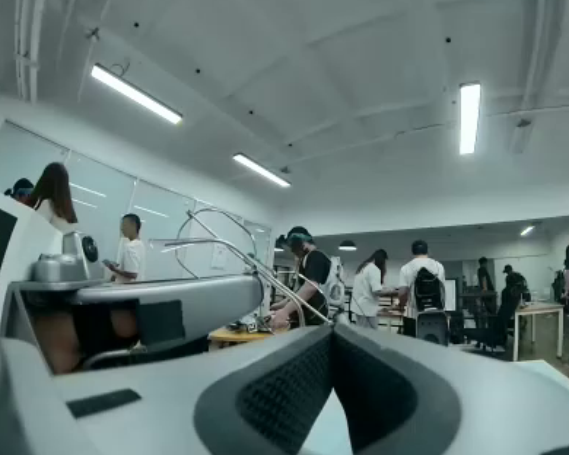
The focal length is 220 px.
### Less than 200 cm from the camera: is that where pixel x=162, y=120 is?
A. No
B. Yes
A. No

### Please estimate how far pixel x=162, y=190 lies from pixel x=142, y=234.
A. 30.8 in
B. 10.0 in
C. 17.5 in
A. 30.8 in

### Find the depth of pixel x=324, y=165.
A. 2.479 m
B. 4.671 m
B. 4.671 m

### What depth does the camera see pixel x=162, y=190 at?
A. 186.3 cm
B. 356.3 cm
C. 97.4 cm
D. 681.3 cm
B. 356.3 cm

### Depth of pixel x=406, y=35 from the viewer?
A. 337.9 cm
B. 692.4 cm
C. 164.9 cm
C. 164.9 cm

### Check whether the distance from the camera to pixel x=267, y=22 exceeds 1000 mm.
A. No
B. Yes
B. Yes

